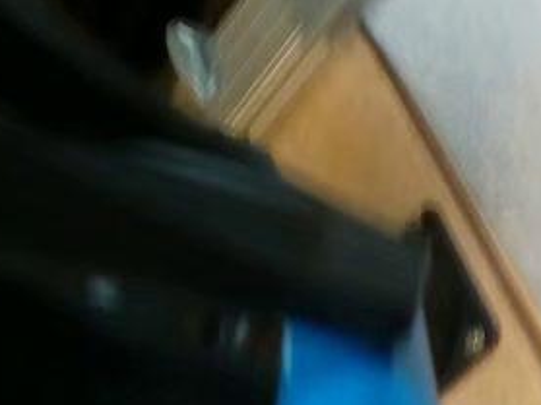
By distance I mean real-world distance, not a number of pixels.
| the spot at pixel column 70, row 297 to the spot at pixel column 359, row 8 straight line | 17.6 inches. |
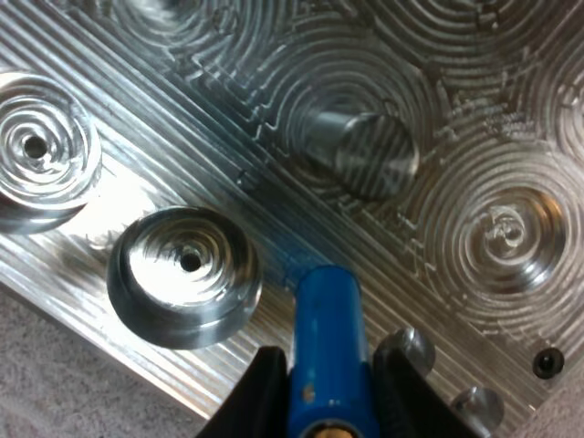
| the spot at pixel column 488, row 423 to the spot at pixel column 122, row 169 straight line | 5.2 inches. |
